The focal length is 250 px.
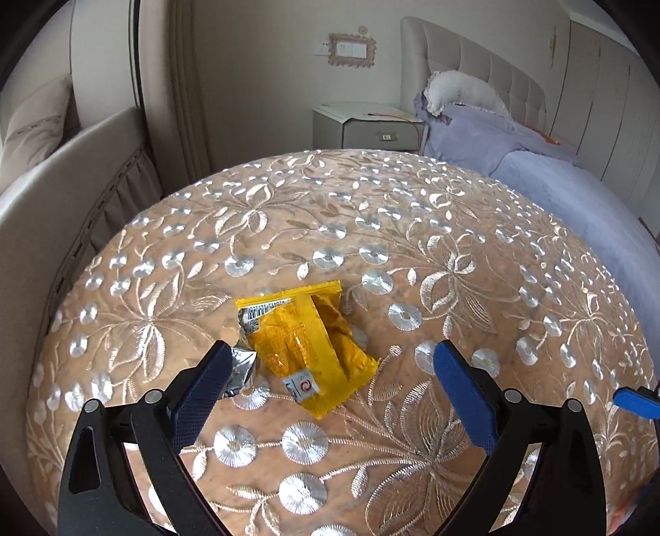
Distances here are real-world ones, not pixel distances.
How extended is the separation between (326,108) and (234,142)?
49.1 centimetres

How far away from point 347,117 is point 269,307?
1.050m

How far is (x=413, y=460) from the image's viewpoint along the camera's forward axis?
10.7 centimetres

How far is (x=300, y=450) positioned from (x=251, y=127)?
52.60 inches

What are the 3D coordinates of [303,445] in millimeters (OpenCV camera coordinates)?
(-15, 90, 113)

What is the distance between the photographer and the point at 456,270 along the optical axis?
20.7 cm

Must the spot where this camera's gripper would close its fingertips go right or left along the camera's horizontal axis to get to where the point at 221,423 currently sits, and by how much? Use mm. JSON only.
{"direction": "left", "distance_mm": 62}

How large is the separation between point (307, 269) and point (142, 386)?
151 millimetres

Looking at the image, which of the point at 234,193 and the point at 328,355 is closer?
the point at 328,355

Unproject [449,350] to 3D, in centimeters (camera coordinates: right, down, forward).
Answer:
(5.0, 3.2, 9.7)

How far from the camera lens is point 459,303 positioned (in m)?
0.182

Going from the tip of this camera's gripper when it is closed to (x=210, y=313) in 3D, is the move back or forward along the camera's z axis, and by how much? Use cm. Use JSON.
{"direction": "forward", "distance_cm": 3.4}

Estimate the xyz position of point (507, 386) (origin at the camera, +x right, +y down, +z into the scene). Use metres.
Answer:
(0.122, 0.077, 0.134)

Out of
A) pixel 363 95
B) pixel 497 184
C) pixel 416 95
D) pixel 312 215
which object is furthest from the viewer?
pixel 363 95

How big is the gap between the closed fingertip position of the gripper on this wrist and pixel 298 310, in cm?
2.5

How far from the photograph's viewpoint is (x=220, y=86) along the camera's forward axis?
0.848 meters

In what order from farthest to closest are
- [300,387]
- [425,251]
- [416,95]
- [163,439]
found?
1. [416,95]
2. [425,251]
3. [300,387]
4. [163,439]

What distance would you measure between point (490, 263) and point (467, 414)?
7.49 inches

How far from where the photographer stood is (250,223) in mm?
232

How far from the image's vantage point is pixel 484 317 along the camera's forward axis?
6.83 inches

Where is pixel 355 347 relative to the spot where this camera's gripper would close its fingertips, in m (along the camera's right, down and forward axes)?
(0.013, 0.006, 0.009)

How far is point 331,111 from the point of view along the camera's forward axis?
3.257 feet

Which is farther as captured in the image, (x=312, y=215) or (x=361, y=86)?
(x=361, y=86)

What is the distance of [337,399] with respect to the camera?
119mm

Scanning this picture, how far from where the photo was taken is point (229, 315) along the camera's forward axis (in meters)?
0.164

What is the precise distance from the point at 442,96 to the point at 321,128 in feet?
2.092
